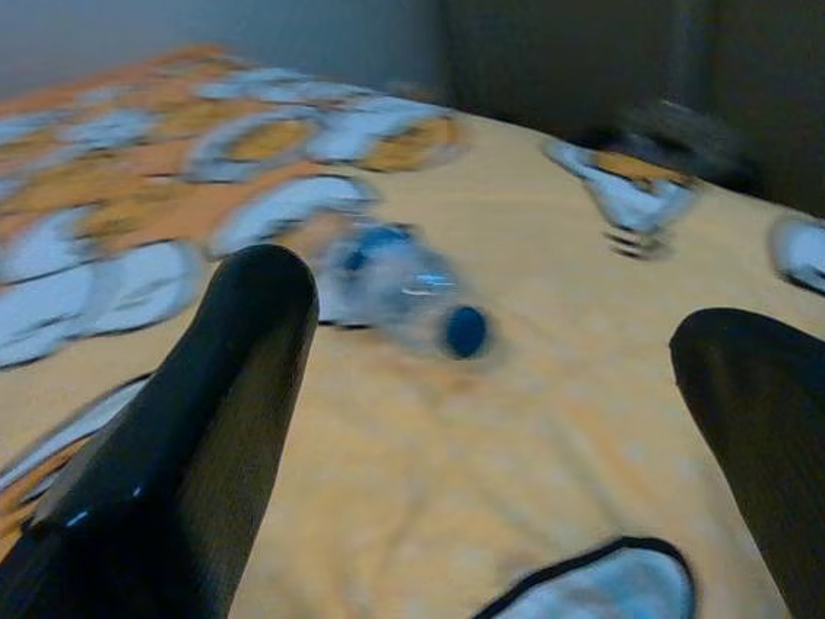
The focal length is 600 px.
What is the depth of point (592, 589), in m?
0.26
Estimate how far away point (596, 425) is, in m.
0.32
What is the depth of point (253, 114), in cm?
80.3
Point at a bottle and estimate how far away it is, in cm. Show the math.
Location: (380, 279)
Edges: (393, 336), (422, 244)
Size in the image = sqrt((422 - 393)**2 + (336 - 244)**2) = 96 px
Physical size ~ 6.1 cm
Distance from the camera = focal length * physical size / size in the image = 600 * 6.1 / 96 = 38.1 cm
